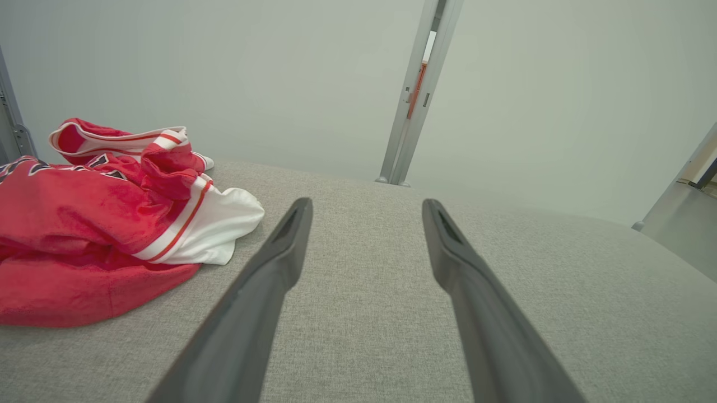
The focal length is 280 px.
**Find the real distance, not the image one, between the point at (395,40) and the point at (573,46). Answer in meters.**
Around 0.461 meters, point to point.

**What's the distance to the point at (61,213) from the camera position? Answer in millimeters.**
Estimated at 175 millimeters.

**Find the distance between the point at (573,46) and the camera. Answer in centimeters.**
Estimated at 67.4 centimeters.

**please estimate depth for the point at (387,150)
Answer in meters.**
About 0.785 meters.

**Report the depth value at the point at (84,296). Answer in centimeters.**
Somewhere near 17.7 centimeters.

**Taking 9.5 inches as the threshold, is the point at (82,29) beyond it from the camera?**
Yes

